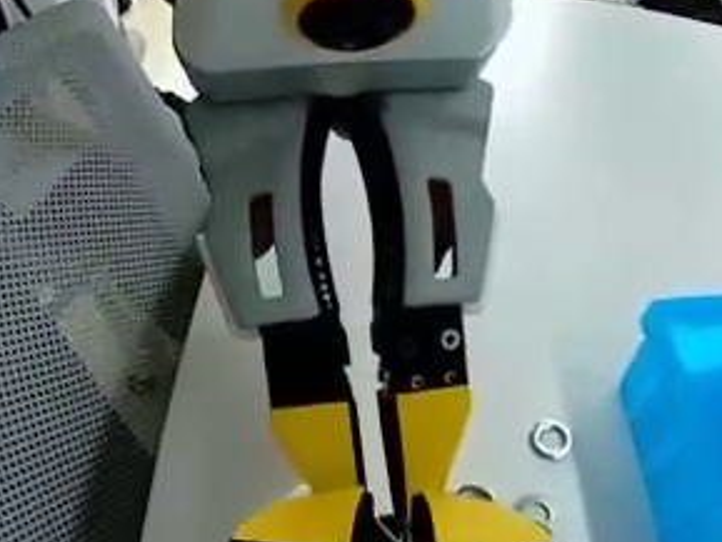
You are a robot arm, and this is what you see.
> How much distance separates the camera from the point at (251, 313)?
(1) 71 mm (2) 134 mm
(2) 134 mm
> How much distance separates the camera from the point at (650, 161)?
(1) 364 mm (2) 647 mm
(1) 364 mm
> How much distance separates the camera from the point at (510, 36)?
(1) 539 mm (2) 788 mm
(1) 539 mm
> How much distance separates the camera from the point at (58, 448)?
(1) 346 mm (2) 111 mm (3) 196 mm
(3) 196 mm
> How much distance separates the camera from the point at (468, 505)?
(1) 103 mm (2) 67 mm
(1) 103 mm
> How much distance separates the camera from the point at (18, 398)?
(1) 113 mm (2) 187 mm
(2) 187 mm
> Is the point at (108, 83) nearer than 400 mm to the camera or not?
(1) No (2) Yes
(2) Yes
